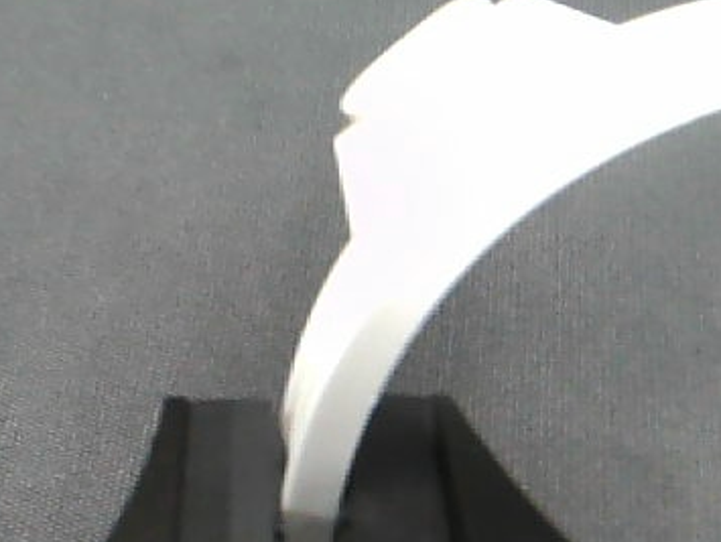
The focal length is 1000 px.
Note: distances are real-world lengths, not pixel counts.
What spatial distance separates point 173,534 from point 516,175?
0.044m

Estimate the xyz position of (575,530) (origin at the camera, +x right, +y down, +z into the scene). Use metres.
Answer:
(0.061, 0.074, 0.300)

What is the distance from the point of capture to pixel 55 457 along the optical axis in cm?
30.9

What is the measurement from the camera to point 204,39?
0.376m

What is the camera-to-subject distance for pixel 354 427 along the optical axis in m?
0.097

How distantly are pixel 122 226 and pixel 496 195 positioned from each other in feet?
0.884

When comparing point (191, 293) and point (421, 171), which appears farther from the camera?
point (191, 293)

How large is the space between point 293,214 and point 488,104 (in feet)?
0.811

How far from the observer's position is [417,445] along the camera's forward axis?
104 millimetres

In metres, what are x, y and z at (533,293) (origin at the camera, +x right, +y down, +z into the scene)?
(0.056, 0.007, 0.330)

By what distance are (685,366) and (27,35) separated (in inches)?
10.40

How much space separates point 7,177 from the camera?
0.352 meters

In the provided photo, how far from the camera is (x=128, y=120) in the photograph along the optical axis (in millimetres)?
361

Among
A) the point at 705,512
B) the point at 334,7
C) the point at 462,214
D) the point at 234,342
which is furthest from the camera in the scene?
the point at 334,7

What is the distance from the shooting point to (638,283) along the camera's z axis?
0.332m

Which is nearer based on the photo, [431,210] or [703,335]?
[431,210]

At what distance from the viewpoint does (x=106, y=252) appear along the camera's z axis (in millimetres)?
339

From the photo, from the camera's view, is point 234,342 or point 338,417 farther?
point 234,342

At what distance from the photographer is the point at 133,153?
355mm

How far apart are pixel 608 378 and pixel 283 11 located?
0.595 ft

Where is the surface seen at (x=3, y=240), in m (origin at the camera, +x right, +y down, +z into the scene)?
(-0.123, -0.010, 0.341)

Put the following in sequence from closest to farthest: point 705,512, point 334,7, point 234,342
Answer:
point 705,512 < point 234,342 < point 334,7

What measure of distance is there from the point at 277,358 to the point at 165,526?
0.229 metres
